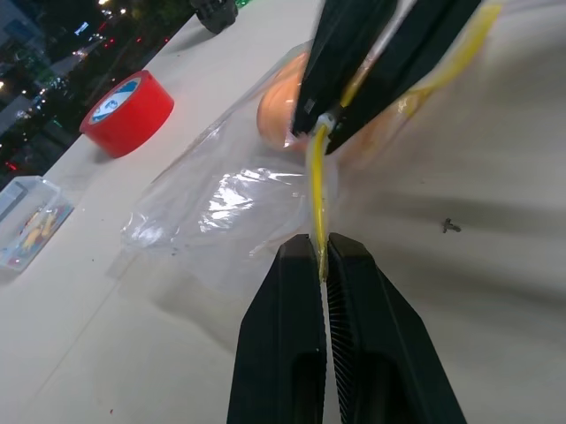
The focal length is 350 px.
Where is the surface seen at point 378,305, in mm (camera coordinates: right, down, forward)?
(18, 18, 66)

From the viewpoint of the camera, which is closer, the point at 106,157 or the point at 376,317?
the point at 376,317

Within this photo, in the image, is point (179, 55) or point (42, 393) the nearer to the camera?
point (42, 393)

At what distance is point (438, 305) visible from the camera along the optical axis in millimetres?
121

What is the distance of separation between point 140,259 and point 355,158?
6.21 inches

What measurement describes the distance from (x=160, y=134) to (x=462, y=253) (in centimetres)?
34.3

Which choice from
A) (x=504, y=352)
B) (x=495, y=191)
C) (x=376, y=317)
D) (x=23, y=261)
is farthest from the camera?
(x=23, y=261)

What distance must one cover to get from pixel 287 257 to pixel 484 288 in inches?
3.07

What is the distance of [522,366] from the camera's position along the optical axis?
0.322 feet

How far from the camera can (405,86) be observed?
84 millimetres

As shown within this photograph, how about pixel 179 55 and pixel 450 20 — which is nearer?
pixel 450 20

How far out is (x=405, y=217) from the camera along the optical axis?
0.15 metres

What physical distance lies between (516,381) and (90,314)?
0.24m

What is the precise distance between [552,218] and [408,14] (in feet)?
0.29

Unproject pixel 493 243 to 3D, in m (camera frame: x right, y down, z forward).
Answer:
(0.075, 0.011, 0.124)

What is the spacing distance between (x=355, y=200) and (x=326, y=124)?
0.07 meters

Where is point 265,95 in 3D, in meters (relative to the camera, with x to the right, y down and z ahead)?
(-0.011, -0.069, 0.205)

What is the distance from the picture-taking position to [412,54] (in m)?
0.08

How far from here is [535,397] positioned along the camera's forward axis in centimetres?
9.3

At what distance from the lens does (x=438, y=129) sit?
0.17 m

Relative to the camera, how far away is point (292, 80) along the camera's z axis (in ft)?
0.64

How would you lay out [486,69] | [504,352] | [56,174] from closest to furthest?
[504,352] → [486,69] → [56,174]

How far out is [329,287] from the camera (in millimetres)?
83
